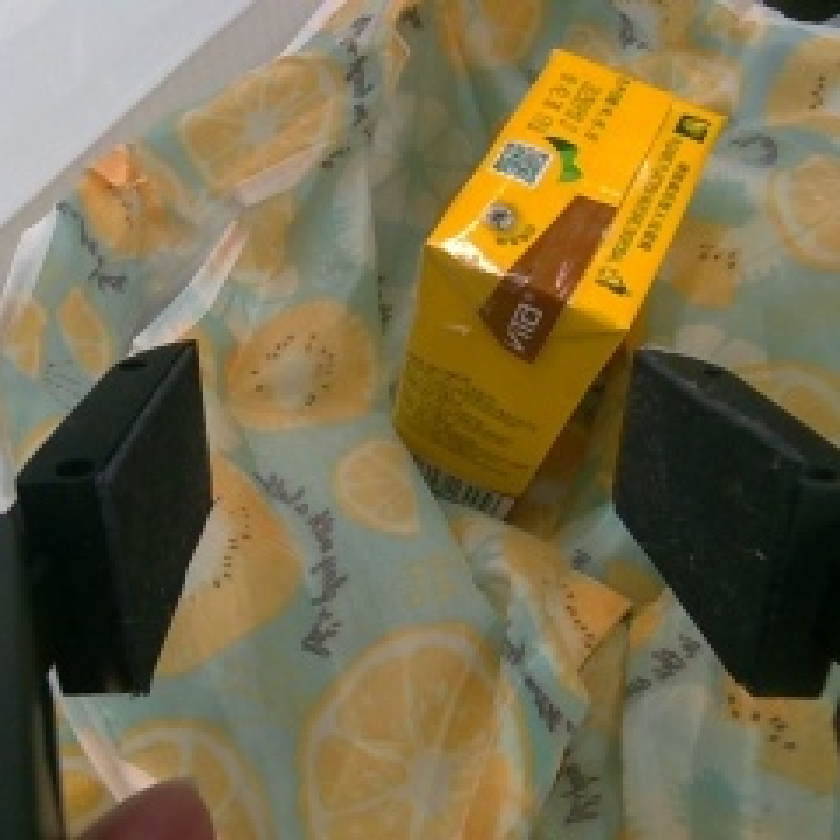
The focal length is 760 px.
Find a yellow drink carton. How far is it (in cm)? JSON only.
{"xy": [551, 236], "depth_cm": 14.0}
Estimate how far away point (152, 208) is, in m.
0.228
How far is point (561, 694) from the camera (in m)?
0.138
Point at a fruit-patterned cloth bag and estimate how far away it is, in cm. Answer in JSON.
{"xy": [442, 677], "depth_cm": 13.9}
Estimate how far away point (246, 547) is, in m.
0.152
